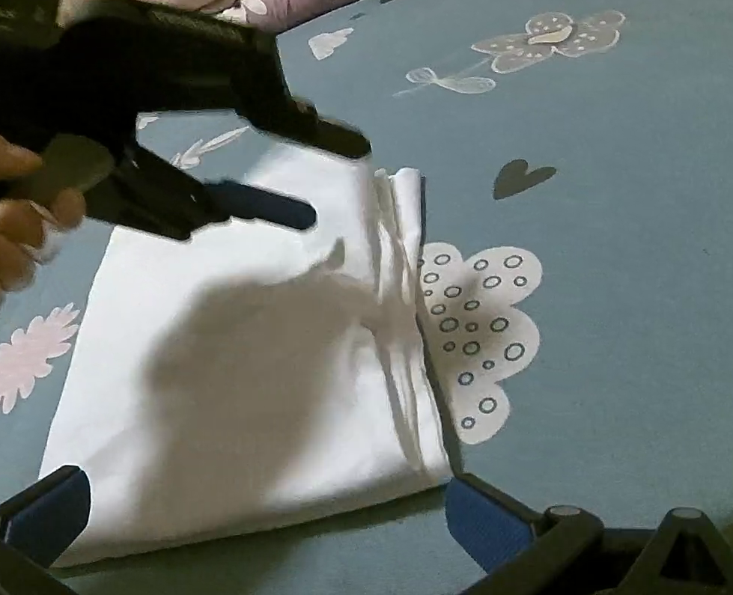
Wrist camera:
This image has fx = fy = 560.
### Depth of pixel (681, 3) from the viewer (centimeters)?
about 46.0 cm

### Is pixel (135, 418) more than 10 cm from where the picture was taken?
yes

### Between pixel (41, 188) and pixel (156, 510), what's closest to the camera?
pixel (41, 188)

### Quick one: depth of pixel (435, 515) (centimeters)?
about 21.1 cm

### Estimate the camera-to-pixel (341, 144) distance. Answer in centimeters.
about 24.3 cm

